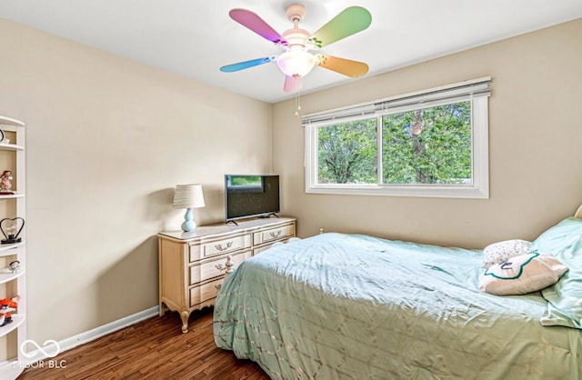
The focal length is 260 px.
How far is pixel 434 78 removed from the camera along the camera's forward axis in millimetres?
2510

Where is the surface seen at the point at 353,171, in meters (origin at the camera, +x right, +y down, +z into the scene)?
(0.76, -0.23, 3.19)

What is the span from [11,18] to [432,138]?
3.54 m

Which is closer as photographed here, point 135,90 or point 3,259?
point 3,259

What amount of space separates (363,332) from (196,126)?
262 cm

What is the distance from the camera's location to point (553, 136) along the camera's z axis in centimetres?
200

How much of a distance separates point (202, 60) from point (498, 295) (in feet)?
9.30

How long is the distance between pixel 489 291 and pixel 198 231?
2387 mm

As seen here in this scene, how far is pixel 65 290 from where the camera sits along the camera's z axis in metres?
2.09

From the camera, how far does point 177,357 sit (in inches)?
77.5

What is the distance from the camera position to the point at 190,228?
8.62 feet

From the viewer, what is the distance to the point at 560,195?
6.50 ft

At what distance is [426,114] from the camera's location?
2635 millimetres

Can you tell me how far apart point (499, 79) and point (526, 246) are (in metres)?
1.42

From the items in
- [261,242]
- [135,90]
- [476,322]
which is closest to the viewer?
[476,322]

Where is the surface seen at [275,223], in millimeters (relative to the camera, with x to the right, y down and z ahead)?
(-188, 415, 3254)

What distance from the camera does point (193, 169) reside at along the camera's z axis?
294cm

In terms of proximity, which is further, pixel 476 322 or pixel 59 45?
pixel 59 45

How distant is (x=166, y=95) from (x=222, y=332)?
2313mm

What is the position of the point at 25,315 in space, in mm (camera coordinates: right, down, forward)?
(-1887, 897, 1854)

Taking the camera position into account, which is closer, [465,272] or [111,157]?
[465,272]

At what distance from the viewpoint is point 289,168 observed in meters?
3.70

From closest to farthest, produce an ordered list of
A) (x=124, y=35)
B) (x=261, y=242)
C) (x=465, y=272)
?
(x=465, y=272) → (x=124, y=35) → (x=261, y=242)
